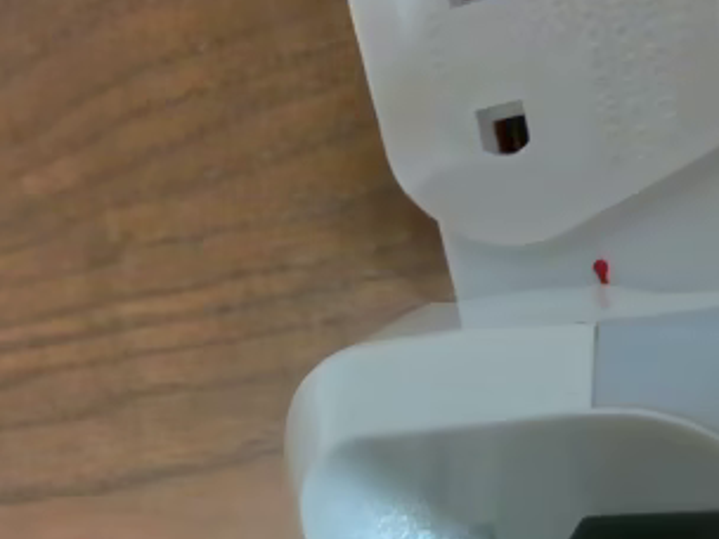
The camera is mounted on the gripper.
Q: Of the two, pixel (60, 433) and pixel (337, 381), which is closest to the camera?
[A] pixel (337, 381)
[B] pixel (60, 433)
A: A
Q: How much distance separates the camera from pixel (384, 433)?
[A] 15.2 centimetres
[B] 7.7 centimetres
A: B
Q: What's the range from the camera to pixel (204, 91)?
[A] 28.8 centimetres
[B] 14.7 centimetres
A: B
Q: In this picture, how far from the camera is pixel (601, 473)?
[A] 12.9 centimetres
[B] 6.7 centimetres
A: B
